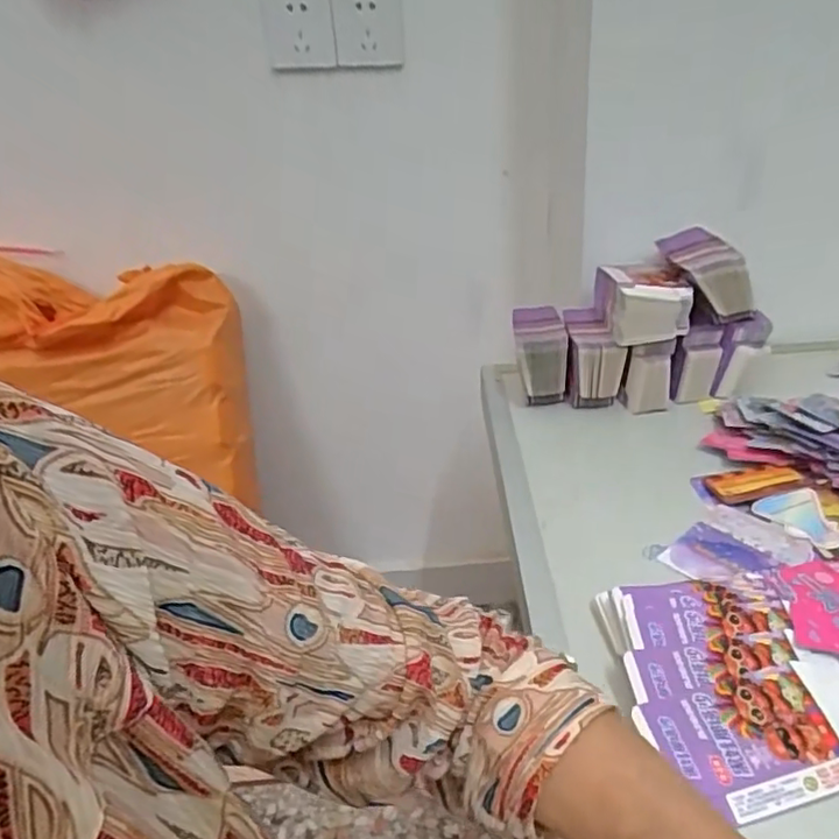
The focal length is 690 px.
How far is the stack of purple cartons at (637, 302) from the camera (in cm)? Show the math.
Endpoints: (593, 306), (692, 306)
Actual size ~ 11.5 cm
Apparent size = 692 - 593 = 99 px
Depth = focal length * actual size / apparent size = 690 * 11.5 / 99 = 80.2 cm
